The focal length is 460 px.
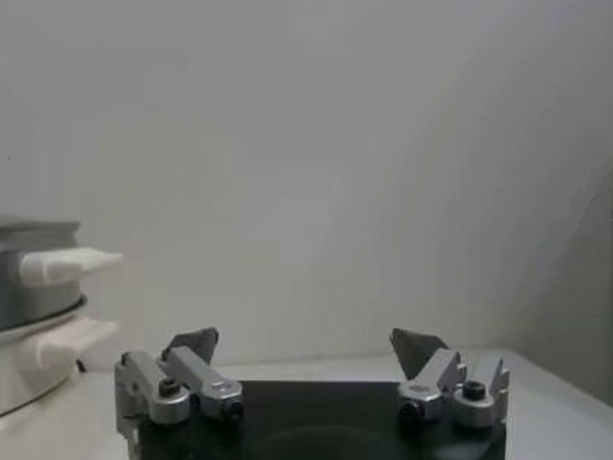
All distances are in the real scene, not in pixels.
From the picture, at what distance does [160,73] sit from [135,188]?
17.7cm

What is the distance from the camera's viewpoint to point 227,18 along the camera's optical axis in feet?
2.23

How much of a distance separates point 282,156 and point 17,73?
41.6 centimetres

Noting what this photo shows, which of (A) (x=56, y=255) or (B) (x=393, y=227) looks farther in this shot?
(B) (x=393, y=227)

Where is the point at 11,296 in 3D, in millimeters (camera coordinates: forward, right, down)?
(318, -212, 48)

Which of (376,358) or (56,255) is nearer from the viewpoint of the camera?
(56,255)

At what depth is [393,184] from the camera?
0.71 m

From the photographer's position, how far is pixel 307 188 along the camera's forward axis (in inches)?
27.47

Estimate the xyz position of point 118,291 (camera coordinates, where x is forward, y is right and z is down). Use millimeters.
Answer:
(683, -286, 93)

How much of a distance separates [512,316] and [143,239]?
1.913ft

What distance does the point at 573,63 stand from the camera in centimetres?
72.1

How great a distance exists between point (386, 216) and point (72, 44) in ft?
1.77

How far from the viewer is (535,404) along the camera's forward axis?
0.51 m

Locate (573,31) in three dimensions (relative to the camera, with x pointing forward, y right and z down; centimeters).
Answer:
(72.0, 40.8, -30.5)

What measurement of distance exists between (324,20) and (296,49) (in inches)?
2.41

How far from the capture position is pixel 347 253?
2.318 ft

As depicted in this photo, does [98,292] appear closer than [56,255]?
No

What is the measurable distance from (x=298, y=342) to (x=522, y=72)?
539 mm

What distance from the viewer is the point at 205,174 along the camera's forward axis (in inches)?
26.99

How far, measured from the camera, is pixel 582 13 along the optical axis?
0.72m

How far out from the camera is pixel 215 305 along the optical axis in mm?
695
